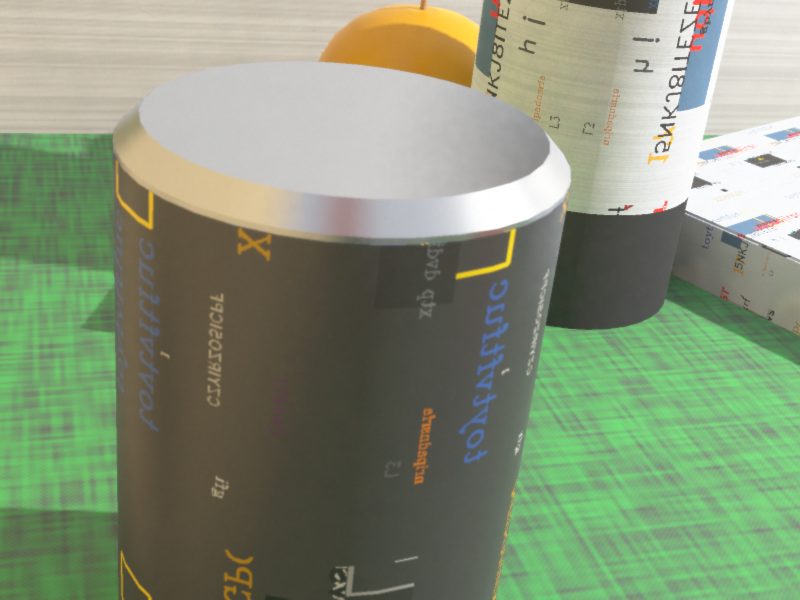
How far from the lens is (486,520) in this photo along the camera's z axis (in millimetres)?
195

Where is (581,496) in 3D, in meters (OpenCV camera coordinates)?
(0.045, 0.049, 0.288)

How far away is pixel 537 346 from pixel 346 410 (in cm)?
3.8

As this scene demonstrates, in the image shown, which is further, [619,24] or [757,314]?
[757,314]

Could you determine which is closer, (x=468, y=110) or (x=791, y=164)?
(x=468, y=110)

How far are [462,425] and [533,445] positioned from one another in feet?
0.43

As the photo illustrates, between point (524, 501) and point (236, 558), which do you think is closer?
point (236, 558)

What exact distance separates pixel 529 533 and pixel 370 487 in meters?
0.11

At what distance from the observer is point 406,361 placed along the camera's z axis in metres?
0.17

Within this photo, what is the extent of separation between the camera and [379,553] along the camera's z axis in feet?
0.60

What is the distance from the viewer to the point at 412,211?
0.16 meters

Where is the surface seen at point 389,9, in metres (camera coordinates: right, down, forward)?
(-0.004, -0.107, 0.424)

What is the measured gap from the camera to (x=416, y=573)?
187 mm

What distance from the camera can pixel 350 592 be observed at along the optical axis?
184 mm

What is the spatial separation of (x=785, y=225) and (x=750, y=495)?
0.14 m

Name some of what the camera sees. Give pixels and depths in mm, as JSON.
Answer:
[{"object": "can", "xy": [325, 331], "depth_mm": 162}]

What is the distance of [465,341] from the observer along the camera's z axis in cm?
17.0

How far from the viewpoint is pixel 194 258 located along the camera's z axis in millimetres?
163
